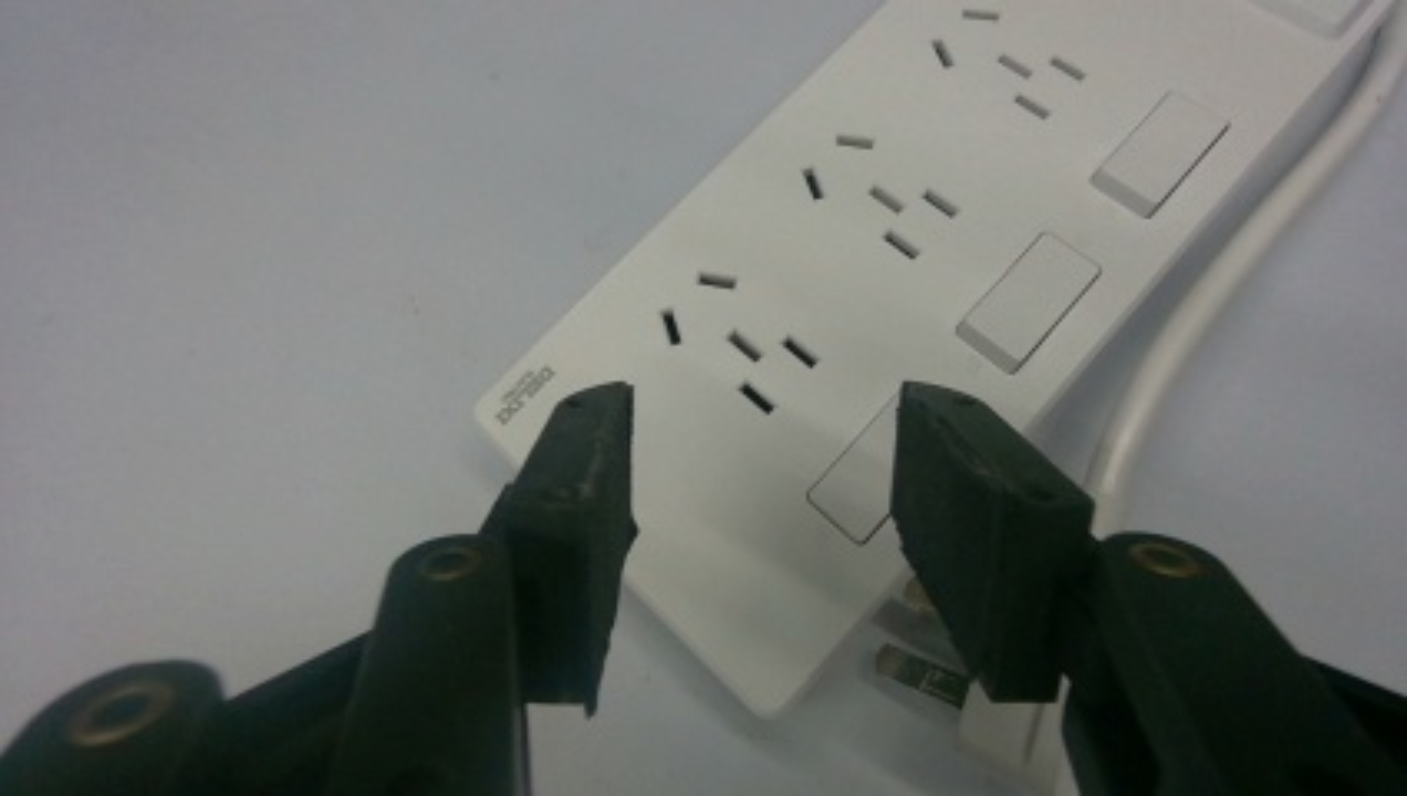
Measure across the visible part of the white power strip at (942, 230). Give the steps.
Physical span ~ 8.4 cm
Endpoints: (800, 88), (1081, 369)
Span in the image = sqrt((1081 - 800)**2 + (369 - 88)**2) = 397 px
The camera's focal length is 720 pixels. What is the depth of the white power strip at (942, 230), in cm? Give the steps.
Distance = focal length * physical span / span in the image = 720 * 8.4 / 397 = 15.2 cm
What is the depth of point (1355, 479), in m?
0.146
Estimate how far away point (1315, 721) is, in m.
0.051
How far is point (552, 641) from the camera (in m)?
0.073
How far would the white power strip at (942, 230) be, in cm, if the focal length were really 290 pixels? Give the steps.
Distance = focal length * physical span / span in the image = 290 * 8.4 / 397 = 6.1 cm
